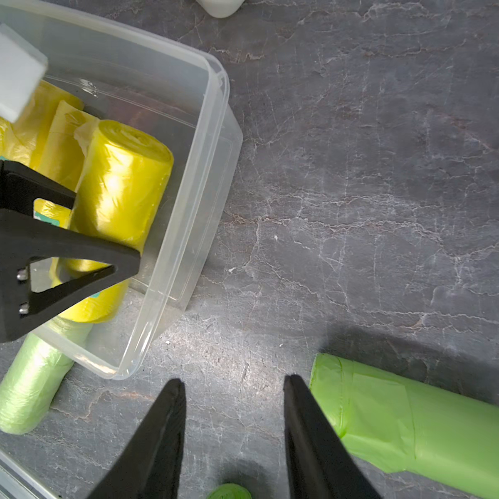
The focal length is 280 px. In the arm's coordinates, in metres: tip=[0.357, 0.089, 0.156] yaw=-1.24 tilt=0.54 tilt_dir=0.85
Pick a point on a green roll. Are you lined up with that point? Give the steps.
Green roll: at (434, 427)
Going straight down, the gripper lands at: (283, 306)
Gap right in the picture ≈ 0.097 m
Gap up in the picture ≈ -0.054 m
Picture right, in the arm's axes = (cos(yaw), sin(yaw)) = (cos(-1.24), sin(-1.24)) = (0.325, -0.946)
Picture up, in the arm's axes = (-sin(yaw), cos(yaw)) = (0.946, 0.325)
Move = gap right × picture right + gap up × picture up = 0.097 × (0.325, -0.946) + (-0.054) × (0.946, 0.325) = (-0.020, -0.109) m
New position = tip + move = (0.357, 0.089) + (-0.020, -0.109) = (0.337, -0.020) m
Distance to move = √((-0.020)² + (-0.109)²) = 0.111 m
Lined up (within 0.02 m)? 0.111 ≥ 0.02, so no
